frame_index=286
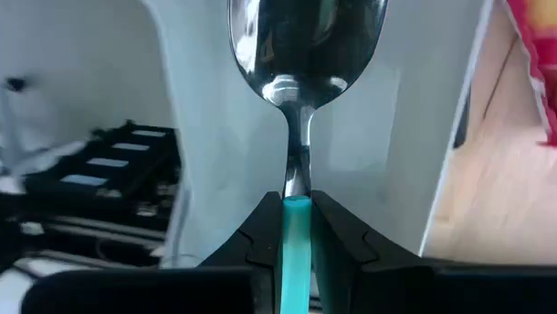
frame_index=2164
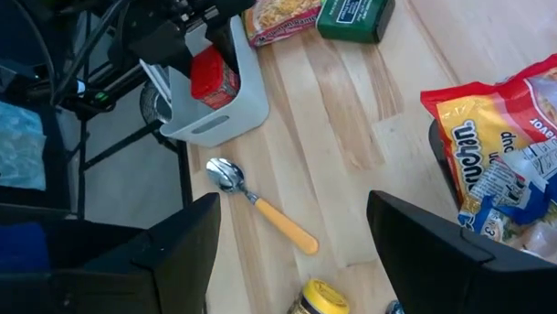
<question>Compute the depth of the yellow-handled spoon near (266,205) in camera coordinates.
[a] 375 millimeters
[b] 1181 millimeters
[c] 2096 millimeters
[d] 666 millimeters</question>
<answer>a</answer>
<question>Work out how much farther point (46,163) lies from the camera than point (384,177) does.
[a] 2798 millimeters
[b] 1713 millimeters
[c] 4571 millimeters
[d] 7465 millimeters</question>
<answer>b</answer>
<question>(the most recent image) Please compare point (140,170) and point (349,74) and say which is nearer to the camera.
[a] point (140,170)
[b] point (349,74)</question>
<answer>b</answer>
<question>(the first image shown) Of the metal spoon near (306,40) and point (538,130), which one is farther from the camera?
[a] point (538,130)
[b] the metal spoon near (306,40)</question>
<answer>a</answer>
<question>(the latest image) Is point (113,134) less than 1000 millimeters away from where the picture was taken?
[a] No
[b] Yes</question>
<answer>a</answer>
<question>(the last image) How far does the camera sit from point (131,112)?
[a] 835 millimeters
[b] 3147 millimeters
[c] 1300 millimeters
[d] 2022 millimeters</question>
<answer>d</answer>
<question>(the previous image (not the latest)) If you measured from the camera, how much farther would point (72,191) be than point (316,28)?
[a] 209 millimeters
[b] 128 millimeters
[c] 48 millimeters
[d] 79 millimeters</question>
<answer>a</answer>
